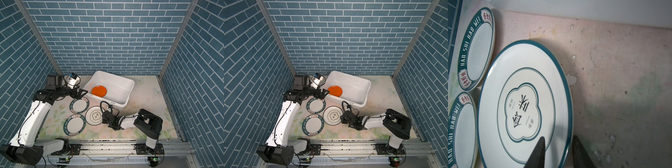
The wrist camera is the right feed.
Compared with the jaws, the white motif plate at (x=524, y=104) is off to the left.
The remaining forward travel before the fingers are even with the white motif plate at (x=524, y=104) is 4.7 centimeters.
